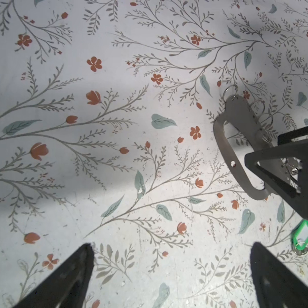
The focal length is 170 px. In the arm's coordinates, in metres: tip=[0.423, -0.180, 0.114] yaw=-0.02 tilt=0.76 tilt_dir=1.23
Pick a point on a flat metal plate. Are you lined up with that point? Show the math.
Flat metal plate: pixel (237, 124)
Going straight down, the gripper lands at: (143, 228)
Error right in the image ≈ 0.132 m
Error up in the image ≈ 0.124 m
Image right, in the arm's axes = (cos(yaw), sin(yaw)) = (cos(-0.02), sin(-0.02)) = (1.000, -0.020)
Image up, in the arm's axes = (-sin(yaw), cos(yaw)) = (0.020, 1.000)
Move = error right × image right + error up × image up = 0.132 × (1.000, -0.020) + 0.124 × (0.020, 1.000) = (0.134, 0.121) m
Goal = tip + move = (0.423, -0.180) + (0.134, 0.121) = (0.557, -0.059) m
Length of the move = √(0.134² + 0.121²) = 0.181 m
Lined up (within 0.02 m)? 0.181 ≥ 0.02, so no
